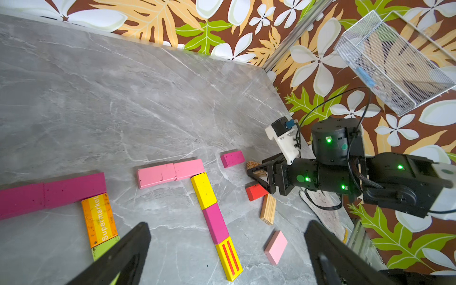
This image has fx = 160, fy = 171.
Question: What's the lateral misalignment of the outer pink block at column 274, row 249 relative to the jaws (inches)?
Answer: Probably 4.0 inches right.

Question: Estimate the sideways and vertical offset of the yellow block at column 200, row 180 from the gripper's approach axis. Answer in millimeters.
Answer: It's 52 millimeters left and 120 millimeters down in the gripper's frame.

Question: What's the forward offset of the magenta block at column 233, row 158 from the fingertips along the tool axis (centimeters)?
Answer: About 26.5 centimeters.

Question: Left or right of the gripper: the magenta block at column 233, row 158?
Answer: Looks like right.

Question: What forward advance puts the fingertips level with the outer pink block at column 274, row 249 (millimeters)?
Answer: 143 millimeters along the approach axis.

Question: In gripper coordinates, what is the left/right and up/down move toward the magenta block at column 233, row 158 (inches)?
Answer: Shift 0.6 inches right and 4.9 inches down.

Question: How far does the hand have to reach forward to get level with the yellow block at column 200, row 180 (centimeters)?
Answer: About 18.6 centimeters.

